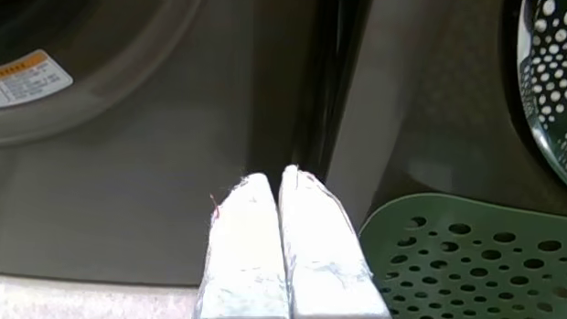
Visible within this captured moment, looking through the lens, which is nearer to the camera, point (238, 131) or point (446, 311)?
point (238, 131)

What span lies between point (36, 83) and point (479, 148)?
1.209 ft

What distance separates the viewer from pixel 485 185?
0.501 meters

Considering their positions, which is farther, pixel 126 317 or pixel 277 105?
pixel 126 317

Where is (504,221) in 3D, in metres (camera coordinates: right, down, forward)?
(0.186, 0.054, 0.517)

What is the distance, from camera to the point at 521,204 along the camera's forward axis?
1.672ft

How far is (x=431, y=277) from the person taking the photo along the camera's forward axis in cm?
59.4

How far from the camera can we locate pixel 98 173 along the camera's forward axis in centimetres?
54.8

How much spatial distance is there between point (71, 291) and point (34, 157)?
0.895ft

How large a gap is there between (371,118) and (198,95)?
0.138 meters

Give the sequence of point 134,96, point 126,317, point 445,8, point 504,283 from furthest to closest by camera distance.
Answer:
1. point 126,317
2. point 504,283
3. point 134,96
4. point 445,8

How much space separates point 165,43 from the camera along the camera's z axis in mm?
438

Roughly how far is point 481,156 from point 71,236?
17.15 inches

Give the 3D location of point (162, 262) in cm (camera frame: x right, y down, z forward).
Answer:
(-14.7, 12.4, 68.7)

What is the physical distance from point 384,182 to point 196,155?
0.169 m

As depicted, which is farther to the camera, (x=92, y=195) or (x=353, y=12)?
(x=92, y=195)

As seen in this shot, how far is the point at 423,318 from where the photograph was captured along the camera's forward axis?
2.145ft

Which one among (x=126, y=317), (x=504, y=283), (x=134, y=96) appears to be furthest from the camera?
(x=126, y=317)

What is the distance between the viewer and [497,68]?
403 mm

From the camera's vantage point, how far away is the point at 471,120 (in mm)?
446

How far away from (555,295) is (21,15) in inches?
21.25

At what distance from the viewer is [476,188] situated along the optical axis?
50.5cm

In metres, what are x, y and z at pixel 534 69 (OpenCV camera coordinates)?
(0.156, -0.056, 0.392)
